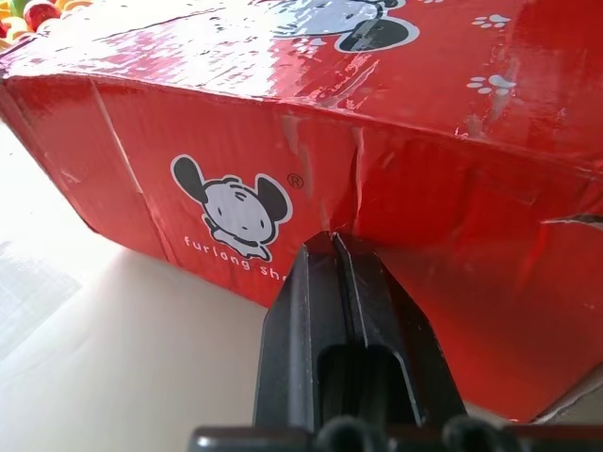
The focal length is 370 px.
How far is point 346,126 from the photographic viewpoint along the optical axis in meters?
0.077

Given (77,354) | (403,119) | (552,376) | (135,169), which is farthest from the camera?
(77,354)

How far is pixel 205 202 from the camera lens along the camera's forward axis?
11.9 cm

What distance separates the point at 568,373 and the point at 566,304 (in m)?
0.024

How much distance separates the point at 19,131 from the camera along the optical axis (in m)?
0.141

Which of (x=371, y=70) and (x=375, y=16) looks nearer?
(x=371, y=70)

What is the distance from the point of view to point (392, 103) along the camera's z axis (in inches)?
3.02

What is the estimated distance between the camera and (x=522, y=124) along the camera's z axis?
0.225 ft

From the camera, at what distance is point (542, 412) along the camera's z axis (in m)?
0.100

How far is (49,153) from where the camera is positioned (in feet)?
0.476

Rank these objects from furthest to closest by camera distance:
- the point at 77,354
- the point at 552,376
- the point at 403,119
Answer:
the point at 77,354 → the point at 552,376 → the point at 403,119

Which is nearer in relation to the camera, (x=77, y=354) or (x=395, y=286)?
(x=395, y=286)

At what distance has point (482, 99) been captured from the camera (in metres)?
0.076

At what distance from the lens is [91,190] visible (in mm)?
150

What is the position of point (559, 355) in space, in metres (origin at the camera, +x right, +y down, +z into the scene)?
(0.062, 0.030, 0.088)

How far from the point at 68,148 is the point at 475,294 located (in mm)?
145

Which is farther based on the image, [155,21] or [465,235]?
[155,21]

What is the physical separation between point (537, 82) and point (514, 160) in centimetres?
2.7

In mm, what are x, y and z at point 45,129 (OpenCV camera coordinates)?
(-93, -36, 134)

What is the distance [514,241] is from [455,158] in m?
0.022

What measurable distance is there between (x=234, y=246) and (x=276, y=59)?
2.38 inches

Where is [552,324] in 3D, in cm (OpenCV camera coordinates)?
(5.7, 2.2, 8.3)
